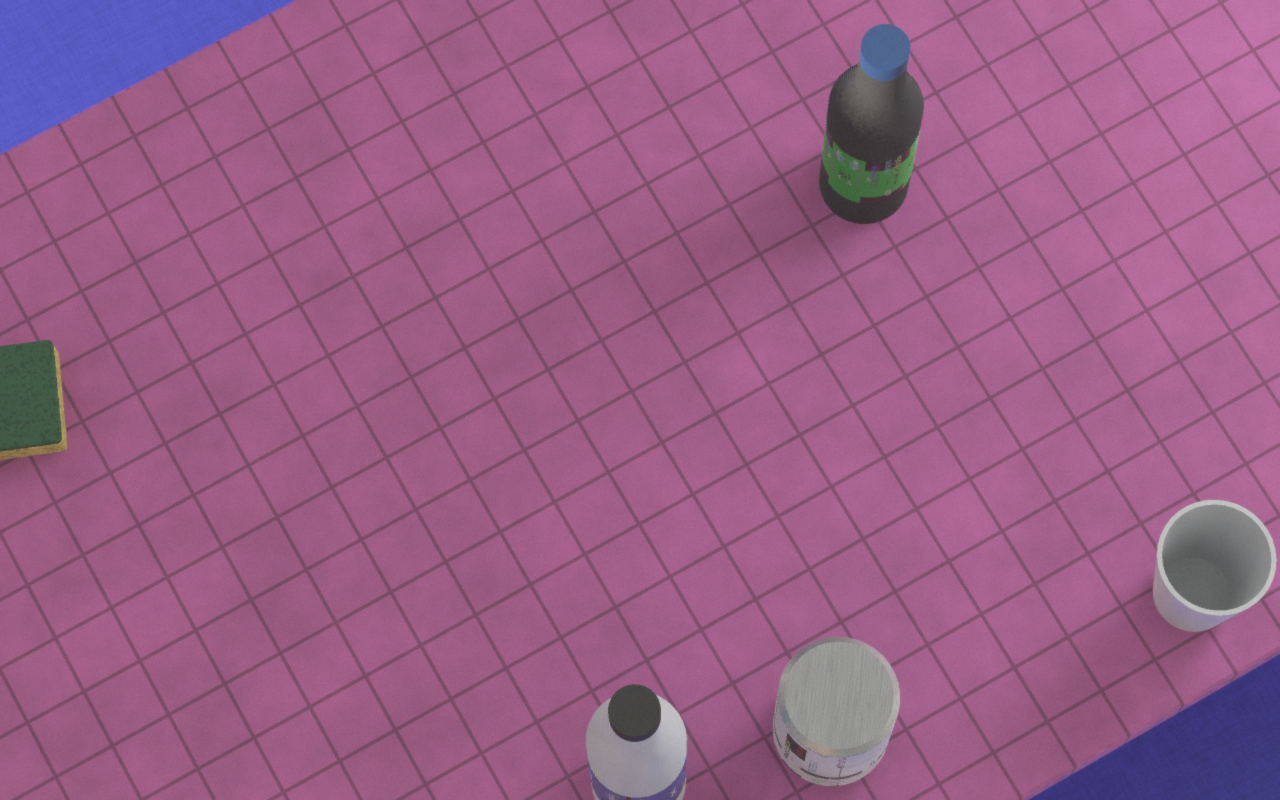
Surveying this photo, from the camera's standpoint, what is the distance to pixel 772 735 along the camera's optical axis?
2.059 metres

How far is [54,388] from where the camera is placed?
2103 mm

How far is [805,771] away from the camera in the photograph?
6.626 feet

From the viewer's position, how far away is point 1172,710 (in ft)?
6.766

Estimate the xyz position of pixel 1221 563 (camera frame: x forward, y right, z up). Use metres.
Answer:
(2.075, 0.373, -0.105)

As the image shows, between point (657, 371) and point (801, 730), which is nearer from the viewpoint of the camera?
point (801, 730)

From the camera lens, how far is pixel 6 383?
2.104 meters

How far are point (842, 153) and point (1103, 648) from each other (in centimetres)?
35.8

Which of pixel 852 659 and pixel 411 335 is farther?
pixel 411 335

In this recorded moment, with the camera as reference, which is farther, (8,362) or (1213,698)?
(1213,698)

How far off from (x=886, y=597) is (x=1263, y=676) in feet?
2.610

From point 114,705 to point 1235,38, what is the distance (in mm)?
869

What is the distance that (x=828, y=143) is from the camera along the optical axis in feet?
6.788

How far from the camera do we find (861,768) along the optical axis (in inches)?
78.96

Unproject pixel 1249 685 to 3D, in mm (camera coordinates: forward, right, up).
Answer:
(2774, 522, -245)

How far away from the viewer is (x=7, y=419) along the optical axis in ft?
6.881

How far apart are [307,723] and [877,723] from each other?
14.69 inches
